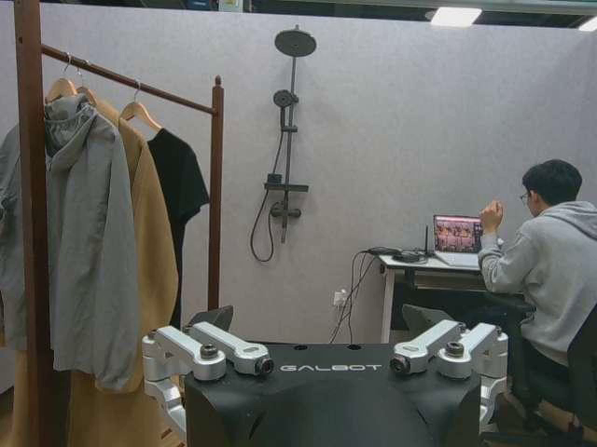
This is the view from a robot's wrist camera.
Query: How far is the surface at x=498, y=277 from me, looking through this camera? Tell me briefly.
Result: The camera is separated from the surface at x=498, y=277 by 1.30m.
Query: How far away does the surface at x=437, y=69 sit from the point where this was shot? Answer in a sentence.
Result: Judging by eye, the surface at x=437, y=69 is 2.03m from the camera.
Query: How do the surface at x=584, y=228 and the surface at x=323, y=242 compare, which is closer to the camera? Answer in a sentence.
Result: Between the surface at x=323, y=242 and the surface at x=584, y=228, the nearer to the camera turns out to be the surface at x=584, y=228.
